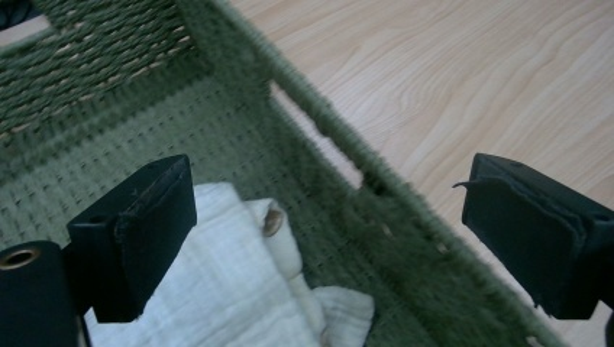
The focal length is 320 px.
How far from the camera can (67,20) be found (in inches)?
8.87

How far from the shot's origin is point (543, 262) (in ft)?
0.225

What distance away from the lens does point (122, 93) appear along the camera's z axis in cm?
28.2

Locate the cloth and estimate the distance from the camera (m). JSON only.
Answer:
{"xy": [217, 282], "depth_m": 0.171}

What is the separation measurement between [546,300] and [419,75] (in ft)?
0.858

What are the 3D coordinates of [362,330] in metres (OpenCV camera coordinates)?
(0.033, 0.094, 0.188)

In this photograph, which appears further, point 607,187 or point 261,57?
point 607,187

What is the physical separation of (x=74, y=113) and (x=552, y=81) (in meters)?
0.434

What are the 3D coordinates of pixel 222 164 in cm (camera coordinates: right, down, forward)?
(-6.7, -0.8, 25.0)

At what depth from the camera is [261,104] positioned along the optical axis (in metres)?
0.213

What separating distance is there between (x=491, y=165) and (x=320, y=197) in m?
0.142

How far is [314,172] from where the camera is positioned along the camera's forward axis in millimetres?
198

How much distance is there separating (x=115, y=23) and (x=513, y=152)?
1.107ft

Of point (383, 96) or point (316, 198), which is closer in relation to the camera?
point (316, 198)

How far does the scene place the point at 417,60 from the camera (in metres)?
0.303

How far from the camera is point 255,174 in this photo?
9.64 inches

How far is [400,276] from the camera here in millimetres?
182

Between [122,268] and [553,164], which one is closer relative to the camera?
[122,268]
